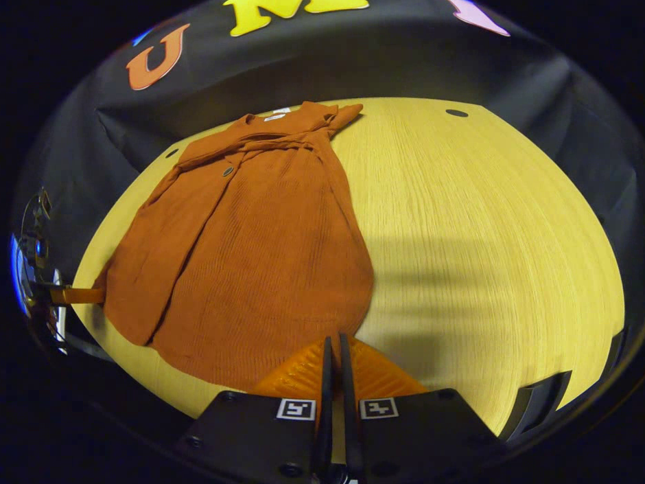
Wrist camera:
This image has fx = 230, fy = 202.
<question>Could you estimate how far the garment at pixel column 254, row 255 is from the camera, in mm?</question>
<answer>Maybe 203 mm.</answer>
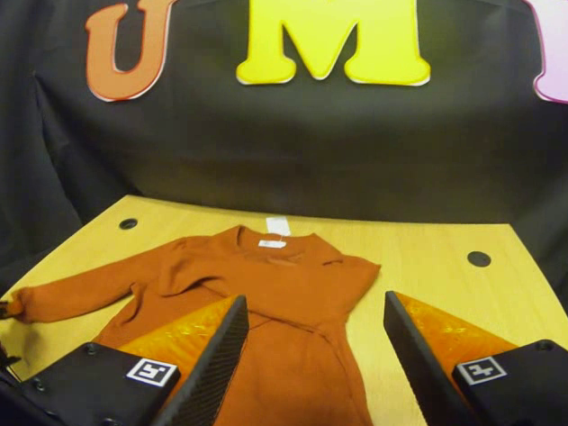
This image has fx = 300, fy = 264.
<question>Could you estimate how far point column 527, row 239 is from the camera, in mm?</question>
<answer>Maybe 563 mm.</answer>
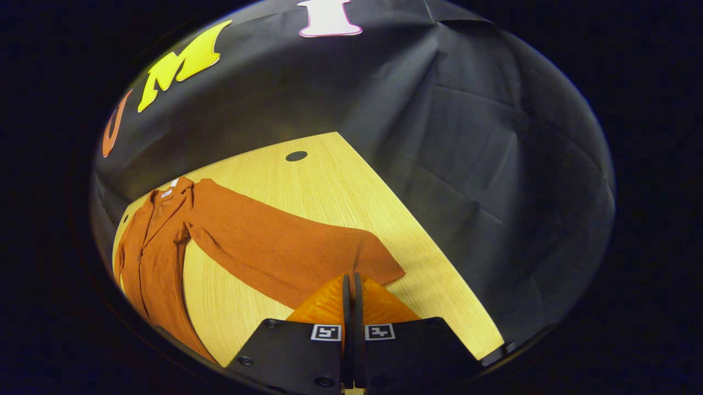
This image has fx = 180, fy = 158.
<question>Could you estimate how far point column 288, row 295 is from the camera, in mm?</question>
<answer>Maybe 152 mm.</answer>
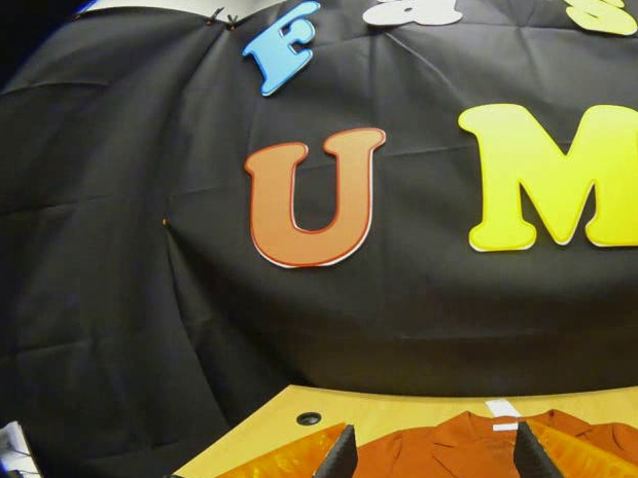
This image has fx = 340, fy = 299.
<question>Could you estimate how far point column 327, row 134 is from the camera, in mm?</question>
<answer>Maybe 650 mm.</answer>
